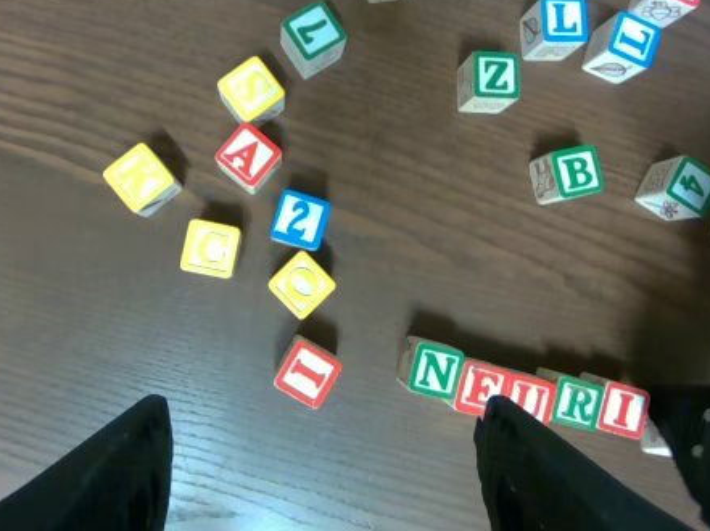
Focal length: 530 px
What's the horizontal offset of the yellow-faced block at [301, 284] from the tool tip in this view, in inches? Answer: left by 0.4in
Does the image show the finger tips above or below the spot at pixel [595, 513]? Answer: above
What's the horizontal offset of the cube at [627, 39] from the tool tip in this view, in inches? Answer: right by 7.7in
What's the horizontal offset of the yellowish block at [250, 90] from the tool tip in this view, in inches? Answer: left by 1.6in
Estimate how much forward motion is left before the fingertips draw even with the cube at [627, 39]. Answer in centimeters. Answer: roughly 28.6cm
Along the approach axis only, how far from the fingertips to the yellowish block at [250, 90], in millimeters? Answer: roughly 247mm
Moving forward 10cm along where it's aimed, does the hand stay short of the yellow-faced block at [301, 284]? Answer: yes
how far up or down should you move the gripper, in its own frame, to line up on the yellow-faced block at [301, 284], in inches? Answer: down by 3.3in
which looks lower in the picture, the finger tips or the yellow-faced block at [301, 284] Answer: the finger tips
